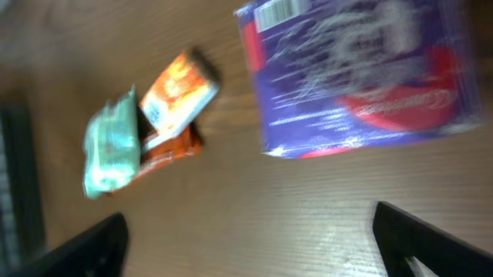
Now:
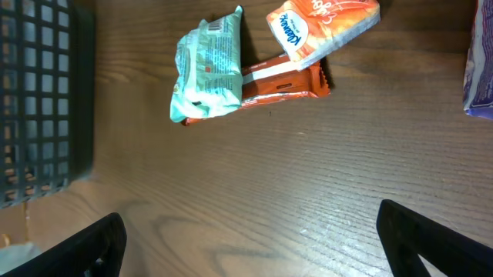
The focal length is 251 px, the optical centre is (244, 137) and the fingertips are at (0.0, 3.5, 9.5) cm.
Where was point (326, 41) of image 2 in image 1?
[180, 116]
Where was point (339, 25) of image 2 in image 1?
[183, 104]
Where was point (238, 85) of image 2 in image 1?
[134, 157]
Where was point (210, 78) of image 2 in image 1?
[110, 158]
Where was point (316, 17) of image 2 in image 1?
[169, 100]
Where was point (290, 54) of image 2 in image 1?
[158, 130]
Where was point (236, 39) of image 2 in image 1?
[131, 118]
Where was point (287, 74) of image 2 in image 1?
[167, 141]
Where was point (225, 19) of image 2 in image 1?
[119, 105]
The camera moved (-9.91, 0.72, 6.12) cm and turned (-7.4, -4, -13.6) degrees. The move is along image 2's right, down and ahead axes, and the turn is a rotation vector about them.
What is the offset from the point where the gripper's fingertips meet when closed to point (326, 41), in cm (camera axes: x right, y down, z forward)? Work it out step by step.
In image 1: (180, 116)
Lens distortion: small
Corrected for the turn = (180, 116) rotated by (7.4, 4, 13.6) degrees = (208, 71)
Shift in x = 208 - 326 = -118 px
Pixels from centre = 208 - 244 = -36 px
Depth = (focal length · move right - pixels from centre · move ahead) / shift = (251 · (-9.91) - (-36) · 6.12) / (-118) = (-2487.41 - (-220.32)) / (-118) = -2267.09 / (-118) = 19.2 cm
Right of the camera = (x - centre x) · depth / focal length = (326 - 244) · 19.2 / 251 = 6.3 cm
Down from the camera = (y - centre y) · depth / focal length = (41 - 137) · 19.2 / 251 = -7.3 cm
Offset = (right, down, depth) - fingertips = (6.3, -7.3, 19.2) - (0.0, 3.5, 9.5) = (6.3, -10.8, 9.7) cm
Between the fingers? no
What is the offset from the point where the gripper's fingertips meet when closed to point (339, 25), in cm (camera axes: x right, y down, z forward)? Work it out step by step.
In image 1: (183, 104)
Lens distortion: small
Corrected for the turn = (183, 104) rotated by (7.4, 4, 13.6) degrees = (213, 59)
Shift in x = 213 - 339 = -126 px
Pixels from centre = 213 - 244 = -31 px
Depth = (focal length · move right - pixels from centre · move ahead) / shift = (251 · (-9.91) - (-31) · 6.12) / (-126) = (-2487.41 - (-189.72)) / (-126) = -2297.69 / (-126) = 18.2 cm
Right of the camera = (x - centre x) · depth / focal length = (339 - 244) · 18.2 / 251 = 6.9 cm
Down from the camera = (y - centre y) · depth / focal length = (25 - 137) · 18.2 / 251 = -8.1 cm
Offset = (right, down, depth) - fingertips = (6.9, -8.1, 18.2) - (0.0, 3.5, 9.5) = (6.9, -11.6, 8.7) cm
Between the fingers? no
